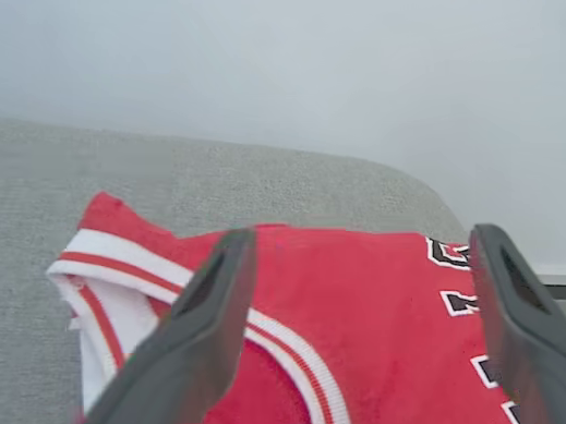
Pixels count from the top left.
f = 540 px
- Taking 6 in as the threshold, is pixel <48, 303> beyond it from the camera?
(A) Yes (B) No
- (A)
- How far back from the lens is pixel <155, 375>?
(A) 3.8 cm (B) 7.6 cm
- (B)
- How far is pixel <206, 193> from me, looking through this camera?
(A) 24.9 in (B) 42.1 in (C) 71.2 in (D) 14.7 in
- (D)
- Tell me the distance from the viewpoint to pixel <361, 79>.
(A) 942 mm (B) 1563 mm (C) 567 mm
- (C)
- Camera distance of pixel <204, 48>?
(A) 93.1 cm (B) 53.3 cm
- (B)
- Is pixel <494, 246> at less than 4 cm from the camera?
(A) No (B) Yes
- (A)
